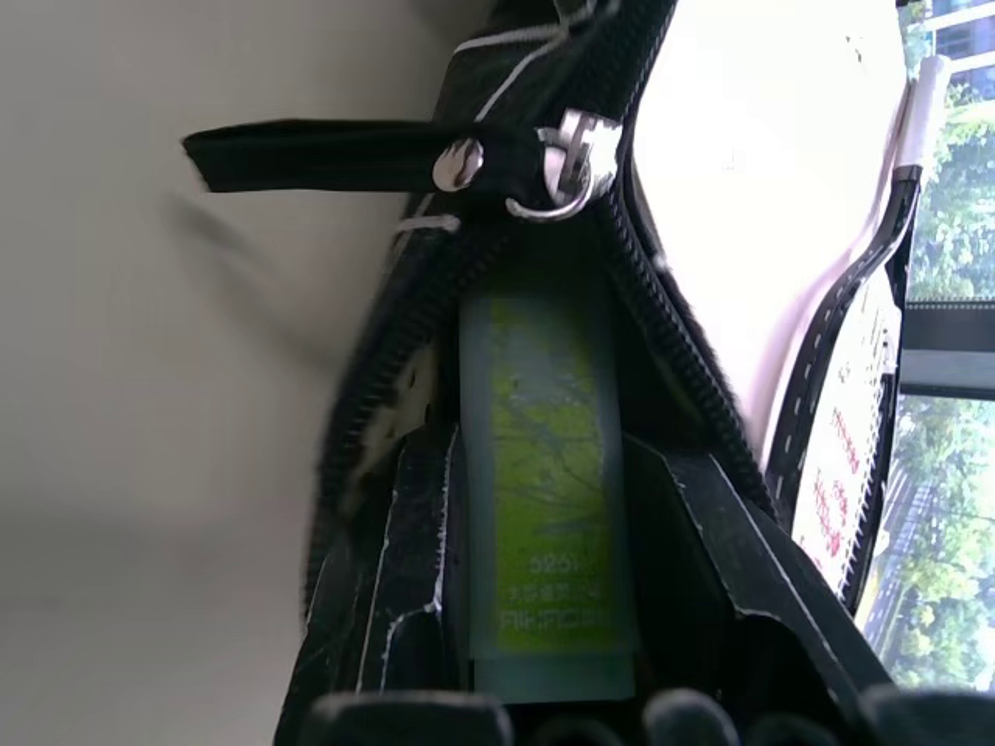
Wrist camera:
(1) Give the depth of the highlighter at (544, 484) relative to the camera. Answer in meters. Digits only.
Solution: 0.077
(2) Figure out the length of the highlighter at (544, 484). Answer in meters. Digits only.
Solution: 0.054
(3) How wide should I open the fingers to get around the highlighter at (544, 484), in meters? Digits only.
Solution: 0.019
